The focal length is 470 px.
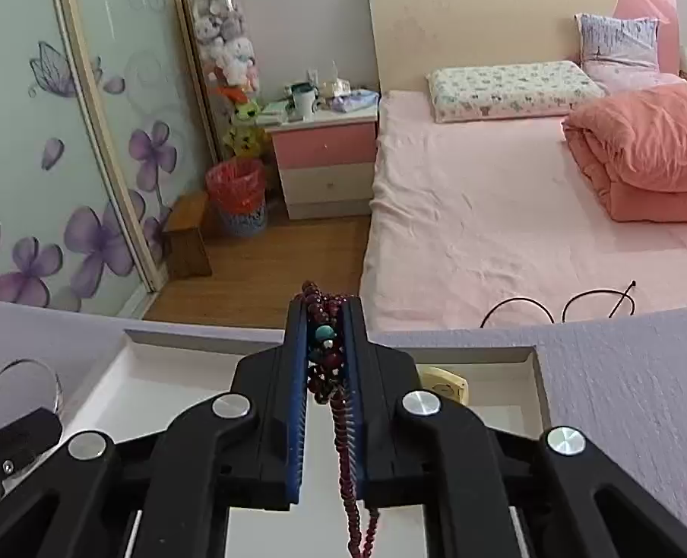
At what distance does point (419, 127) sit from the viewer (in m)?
1.573

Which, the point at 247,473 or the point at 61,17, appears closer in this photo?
the point at 247,473

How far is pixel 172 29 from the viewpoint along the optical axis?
178.0 centimetres

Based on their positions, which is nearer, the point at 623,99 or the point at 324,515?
the point at 324,515

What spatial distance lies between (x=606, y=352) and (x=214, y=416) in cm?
32.4

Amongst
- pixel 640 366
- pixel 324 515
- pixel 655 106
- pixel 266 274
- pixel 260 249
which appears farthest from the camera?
pixel 260 249

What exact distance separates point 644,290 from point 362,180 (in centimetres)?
132.0

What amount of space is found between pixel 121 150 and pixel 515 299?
1.396 m

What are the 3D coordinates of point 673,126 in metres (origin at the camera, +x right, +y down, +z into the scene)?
(0.754, -0.303, 0.826)

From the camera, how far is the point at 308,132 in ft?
5.964

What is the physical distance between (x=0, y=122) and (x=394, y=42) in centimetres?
155.6

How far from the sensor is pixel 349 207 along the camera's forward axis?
1.985 meters

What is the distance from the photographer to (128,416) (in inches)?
12.76

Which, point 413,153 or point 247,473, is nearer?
point 247,473

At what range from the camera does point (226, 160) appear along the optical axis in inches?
87.15

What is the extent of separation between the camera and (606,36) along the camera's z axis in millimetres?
1537

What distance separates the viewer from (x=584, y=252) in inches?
35.02

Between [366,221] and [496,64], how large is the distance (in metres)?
0.890

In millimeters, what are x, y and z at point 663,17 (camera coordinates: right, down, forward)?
(1488, -1096, 1512)

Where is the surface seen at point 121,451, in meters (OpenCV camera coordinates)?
(-0.038, 0.032, 0.073)

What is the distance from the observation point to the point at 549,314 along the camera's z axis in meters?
0.770

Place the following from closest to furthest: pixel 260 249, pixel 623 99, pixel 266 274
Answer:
pixel 623 99, pixel 266 274, pixel 260 249
